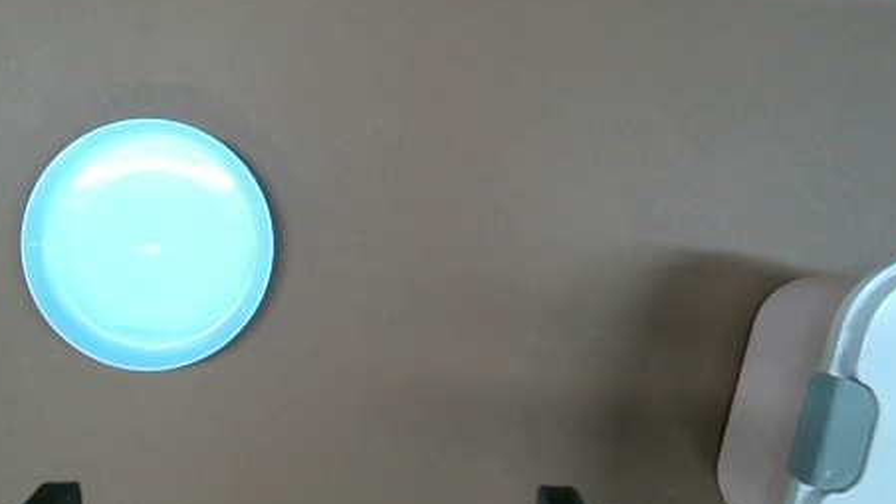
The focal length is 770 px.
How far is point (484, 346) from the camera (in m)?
0.589
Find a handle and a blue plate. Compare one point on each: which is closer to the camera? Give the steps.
Handle: at (835, 433), depth ≈ 43.5 cm
Blue plate: at (147, 245), depth ≈ 57.5 cm
Compare the depths: 43.5 < 57.5
Closer to the camera: handle
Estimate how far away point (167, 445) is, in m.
0.585
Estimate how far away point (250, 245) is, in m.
0.575
